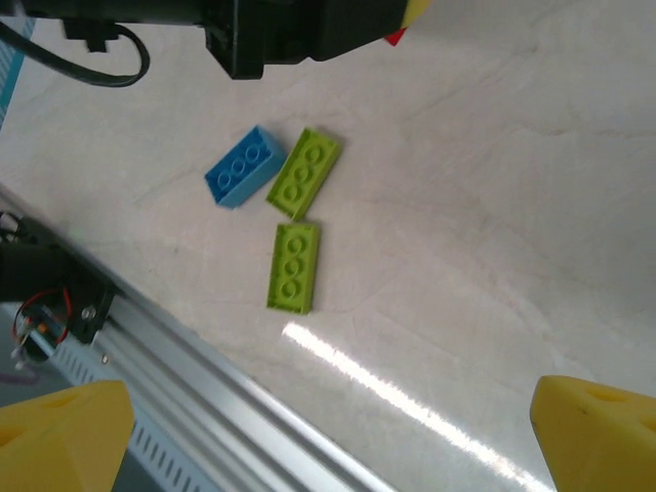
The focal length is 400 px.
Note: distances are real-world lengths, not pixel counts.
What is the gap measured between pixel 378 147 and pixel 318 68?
0.288 ft

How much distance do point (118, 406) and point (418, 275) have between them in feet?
0.657

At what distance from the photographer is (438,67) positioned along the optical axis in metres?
0.266

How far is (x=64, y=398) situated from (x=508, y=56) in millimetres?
277

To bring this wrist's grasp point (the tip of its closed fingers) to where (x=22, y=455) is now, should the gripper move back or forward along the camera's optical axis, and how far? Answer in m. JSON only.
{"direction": "back", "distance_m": 0.030}

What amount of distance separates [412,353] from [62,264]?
1.236 feet

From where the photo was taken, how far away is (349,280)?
11.04 inches

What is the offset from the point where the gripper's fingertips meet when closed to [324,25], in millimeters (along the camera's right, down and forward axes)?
(-1, -113, 48)

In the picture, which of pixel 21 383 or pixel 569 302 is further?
pixel 21 383

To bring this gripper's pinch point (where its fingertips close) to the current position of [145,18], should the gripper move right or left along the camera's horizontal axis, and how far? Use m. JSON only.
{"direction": "left", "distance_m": 0.060}

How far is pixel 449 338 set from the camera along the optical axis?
9.62 inches

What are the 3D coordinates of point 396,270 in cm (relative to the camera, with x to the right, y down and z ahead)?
(4.8, 1.5, 26.5)

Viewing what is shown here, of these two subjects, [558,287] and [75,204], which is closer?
[558,287]

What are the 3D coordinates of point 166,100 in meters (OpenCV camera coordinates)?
(-0.154, -0.144, 0.395)

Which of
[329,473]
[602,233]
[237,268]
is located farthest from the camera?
[237,268]

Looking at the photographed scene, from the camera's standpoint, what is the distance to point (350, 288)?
0.916 ft

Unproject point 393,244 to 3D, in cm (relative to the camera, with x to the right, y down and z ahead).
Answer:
(4.6, -0.2, 26.8)

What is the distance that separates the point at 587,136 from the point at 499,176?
1.93 inches

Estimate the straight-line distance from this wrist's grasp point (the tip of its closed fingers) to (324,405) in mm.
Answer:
201

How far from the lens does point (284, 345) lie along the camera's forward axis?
299 millimetres

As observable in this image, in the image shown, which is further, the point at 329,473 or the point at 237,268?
the point at 237,268

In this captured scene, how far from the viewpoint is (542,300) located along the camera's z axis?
22.3cm

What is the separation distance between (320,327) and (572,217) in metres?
0.171

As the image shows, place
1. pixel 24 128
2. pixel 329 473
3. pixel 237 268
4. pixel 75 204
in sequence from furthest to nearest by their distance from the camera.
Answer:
pixel 24 128, pixel 75 204, pixel 237 268, pixel 329 473

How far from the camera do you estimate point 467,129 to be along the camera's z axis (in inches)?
9.94

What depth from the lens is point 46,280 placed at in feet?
1.345

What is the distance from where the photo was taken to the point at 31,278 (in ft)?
1.304
